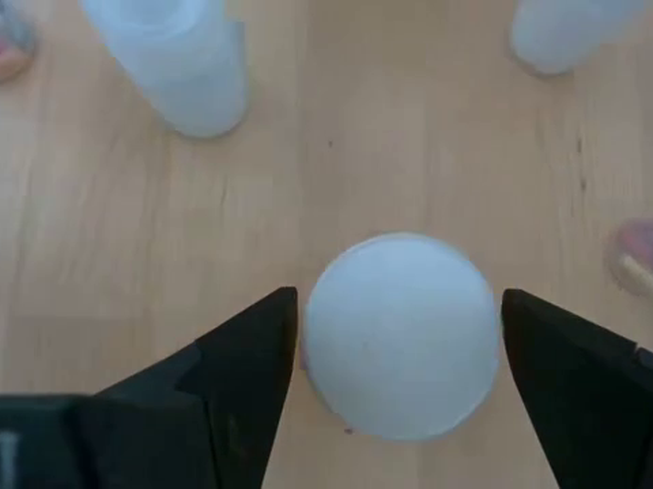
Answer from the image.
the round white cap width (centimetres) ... 4.3
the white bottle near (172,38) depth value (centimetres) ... 10.5
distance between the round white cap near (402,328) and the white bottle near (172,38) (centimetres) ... 8.6
